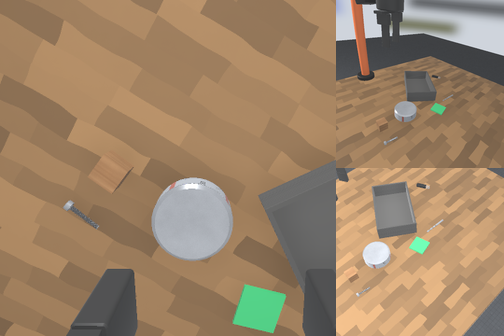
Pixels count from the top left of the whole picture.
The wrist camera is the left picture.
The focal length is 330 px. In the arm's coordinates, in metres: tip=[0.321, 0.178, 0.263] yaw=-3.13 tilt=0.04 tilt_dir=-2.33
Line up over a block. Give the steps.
Block: at (110, 171)
Where the gripper would land: (212, 160)
Error right in the image ≈ -0.103 m
Error up in the image ≈ -0.005 m
Image right, in the arm's axes = (cos(yaw), sin(yaw)) = (cos(-3.13), sin(-3.13)) = (-1.000, -0.012)
Image up, in the arm's axes = (-sin(yaw), cos(yaw)) = (0.012, -1.000)
Move = error right × image right + error up × image up = -0.103 × (-1.000, -0.012) + (-0.005) × (0.012, -1.000) = (0.103, 0.006) m
Goal = tip + move = (0.321, 0.178) + (0.103, 0.006) = (0.424, 0.184) m
Distance to move = √(0.103² + 0.006²) = 0.103 m
Lined up to begin with (within 0.02 m)? 0.103 ≥ 0.02, so no
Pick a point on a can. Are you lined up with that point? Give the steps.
Can: at (192, 219)
Where the gripper would land: (212, 160)
Error right in the image ≈ -0.021 m
Error up in the image ≈ -0.056 m
Image right, in the arm's axes = (cos(yaw), sin(yaw)) = (cos(-3.13), sin(-3.13)) = (-1.000, -0.012)
Image up, in the arm's axes = (-sin(yaw), cos(yaw)) = (0.012, -1.000)
Move = error right × image right + error up × image up = -0.021 × (-1.000, -0.012) + (-0.056) × (0.012, -1.000) = (0.020, 0.056) m
Goal = tip + move = (0.321, 0.178) + (0.020, 0.056) = (0.341, 0.234) m
Distance to move = √(0.020² + 0.056²) = 0.059 m
Lined up (within 0.02 m)? 0.059 ≥ 0.02, so no
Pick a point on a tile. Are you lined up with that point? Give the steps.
Tile: at (259, 308)
Where the gripper would land: (212, 160)
Error right in the image ≈ 0.055 m
Error up in the image ≈ -0.179 m
Image right, in the arm's axes = (cos(yaw), sin(yaw)) = (cos(-3.13), sin(-3.13)) = (-1.000, -0.012)
Image up, in the arm's axes = (-sin(yaw), cos(yaw)) = (0.012, -1.000)
Move = error right × image right + error up × image up = 0.055 × (-1.000, -0.012) + (-0.179) × (0.012, -1.000) = (-0.057, 0.178) m
Goal = tip + move = (0.321, 0.178) + (-0.057, 0.178) = (0.264, 0.356) m
Distance to move = √((-0.057)² + 0.178²) = 0.187 m
Lined up (within 0.02 m)? 0.187 ≥ 0.02, so no
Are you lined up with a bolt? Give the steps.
Bolt: at (79, 214)
Where the gripper would land: (212, 160)
Error right in the image ≈ -0.148 m
Error up in the image ≈ -0.058 m
Image right, in the arm's axes = (cos(yaw), sin(yaw)) = (cos(-3.13), sin(-3.13)) = (-1.000, -0.012)
Image up, in the arm's axes = (-sin(yaw), cos(yaw)) = (0.012, -1.000)
Move = error right × image right + error up × image up = -0.148 × (-1.000, -0.012) + (-0.058) × (0.012, -1.000) = (0.147, 0.060) m
Goal = tip + move = (0.321, 0.178) + (0.147, 0.060) = (0.468, 0.238) m
Distance to move = √(0.147² + 0.060²) = 0.159 m
Lined up (within 0.02 m)? 0.159 ≥ 0.02, so no
